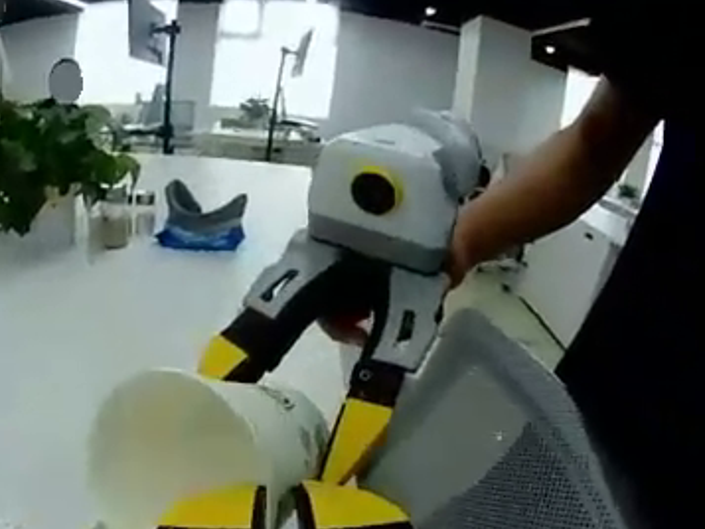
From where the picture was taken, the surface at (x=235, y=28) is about 4.89 metres away.
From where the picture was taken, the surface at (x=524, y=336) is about 2.67 metres away.
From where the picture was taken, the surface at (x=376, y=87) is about 5.33 metres away.
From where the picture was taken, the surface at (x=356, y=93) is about 5.32 metres away.
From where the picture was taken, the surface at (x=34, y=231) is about 0.64 metres away.
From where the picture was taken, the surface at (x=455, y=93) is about 5.41 metres away.
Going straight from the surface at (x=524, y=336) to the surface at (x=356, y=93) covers 3.97 metres.
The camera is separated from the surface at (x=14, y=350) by 0.39 metres.
